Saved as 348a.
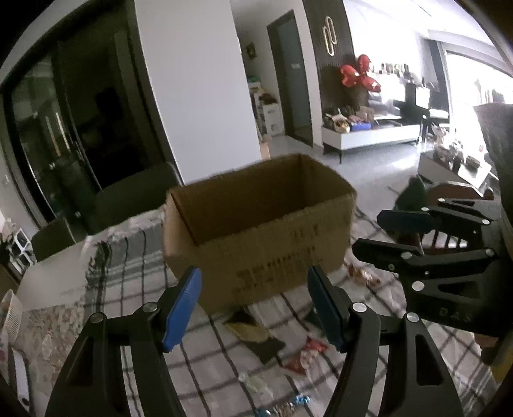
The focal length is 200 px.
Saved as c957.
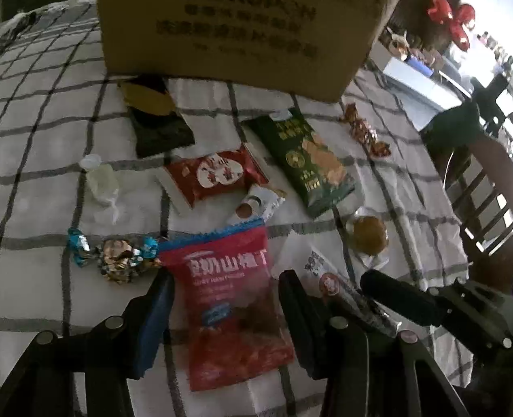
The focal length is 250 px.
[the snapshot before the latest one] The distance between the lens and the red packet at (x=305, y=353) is 0.19 m.
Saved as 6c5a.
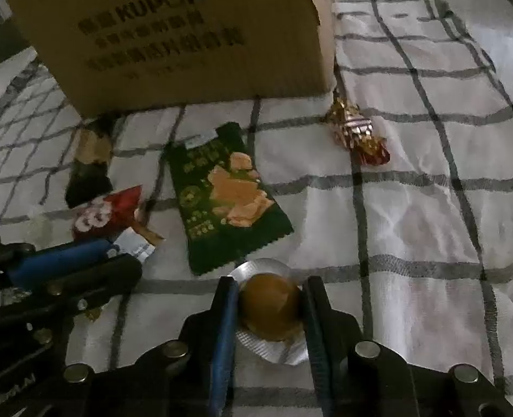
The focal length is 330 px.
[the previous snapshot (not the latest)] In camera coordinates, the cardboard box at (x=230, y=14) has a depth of 0.14 m.
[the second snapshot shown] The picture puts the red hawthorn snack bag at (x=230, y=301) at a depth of 0.11 m.
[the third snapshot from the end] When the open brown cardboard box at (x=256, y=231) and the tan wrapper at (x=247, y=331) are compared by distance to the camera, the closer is the open brown cardboard box.
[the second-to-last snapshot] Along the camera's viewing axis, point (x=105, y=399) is 0.04 m out.
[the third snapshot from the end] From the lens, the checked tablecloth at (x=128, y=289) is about 0.34 m away.
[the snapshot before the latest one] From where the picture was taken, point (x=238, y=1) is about 0.13 m away.
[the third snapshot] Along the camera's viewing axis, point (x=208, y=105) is 0.24 m out.
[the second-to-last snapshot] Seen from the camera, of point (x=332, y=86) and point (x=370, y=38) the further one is point (x=332, y=86).
